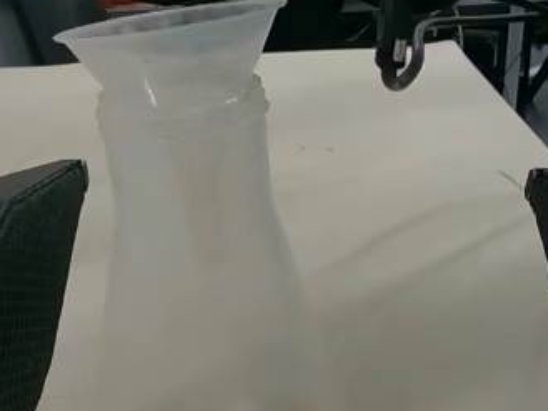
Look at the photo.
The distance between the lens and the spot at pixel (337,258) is 34.5 centimeters.
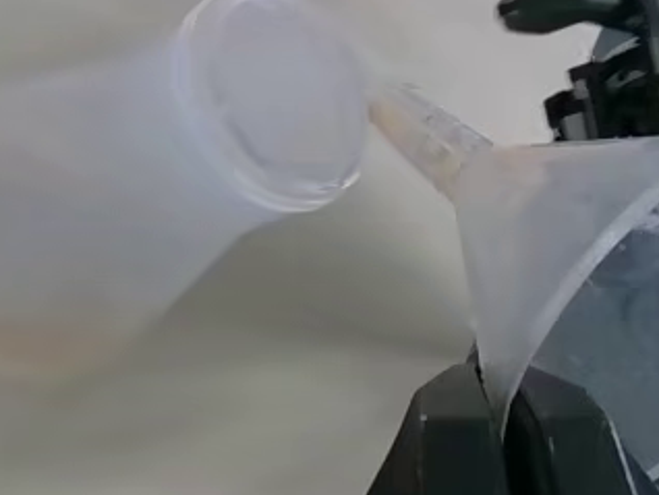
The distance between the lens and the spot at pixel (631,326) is 12.9 centimeters.
